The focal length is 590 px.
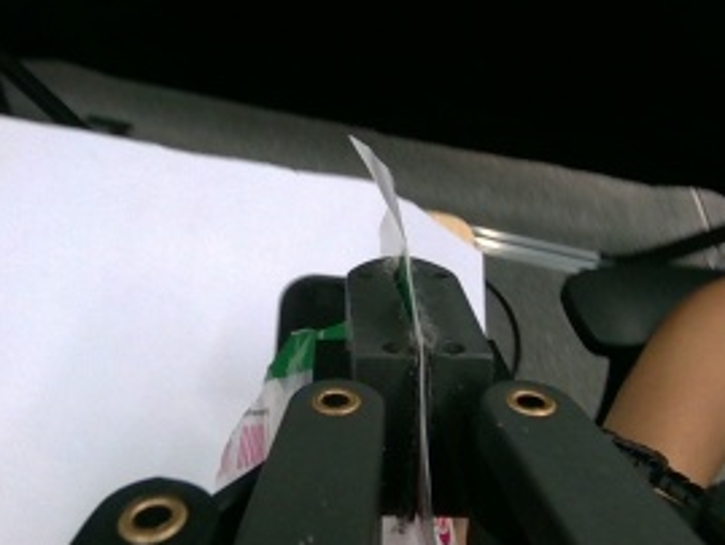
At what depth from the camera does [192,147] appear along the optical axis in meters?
1.543

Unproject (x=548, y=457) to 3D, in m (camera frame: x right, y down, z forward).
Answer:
(0.020, 0.020, 0.063)

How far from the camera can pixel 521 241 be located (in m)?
1.566

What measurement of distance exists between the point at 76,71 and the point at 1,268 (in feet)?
4.869

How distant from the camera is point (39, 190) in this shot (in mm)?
505

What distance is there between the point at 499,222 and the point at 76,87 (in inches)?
49.53

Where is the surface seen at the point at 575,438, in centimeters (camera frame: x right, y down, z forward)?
(2.4, 1.9, 6.6)

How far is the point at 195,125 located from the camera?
160.5cm

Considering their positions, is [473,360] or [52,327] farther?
[52,327]

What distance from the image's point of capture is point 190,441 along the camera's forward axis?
0.374 metres

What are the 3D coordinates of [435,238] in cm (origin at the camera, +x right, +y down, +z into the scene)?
(6.6, -3.1, 53.5)

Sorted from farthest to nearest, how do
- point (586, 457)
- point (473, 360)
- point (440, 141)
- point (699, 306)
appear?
point (440, 141)
point (699, 306)
point (473, 360)
point (586, 457)

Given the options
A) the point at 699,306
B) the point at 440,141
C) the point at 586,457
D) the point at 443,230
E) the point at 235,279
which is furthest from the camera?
the point at 440,141

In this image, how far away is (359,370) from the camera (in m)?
0.086

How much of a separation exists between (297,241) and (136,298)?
14.2cm

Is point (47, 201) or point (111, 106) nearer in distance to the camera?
point (47, 201)

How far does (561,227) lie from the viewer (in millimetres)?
1642

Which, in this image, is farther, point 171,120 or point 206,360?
point 171,120

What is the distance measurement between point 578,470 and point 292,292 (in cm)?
21.4

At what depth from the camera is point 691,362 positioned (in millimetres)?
371

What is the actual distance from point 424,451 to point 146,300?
402 mm

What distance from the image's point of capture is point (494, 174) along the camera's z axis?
1759 mm

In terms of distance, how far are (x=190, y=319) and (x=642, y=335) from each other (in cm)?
36.2
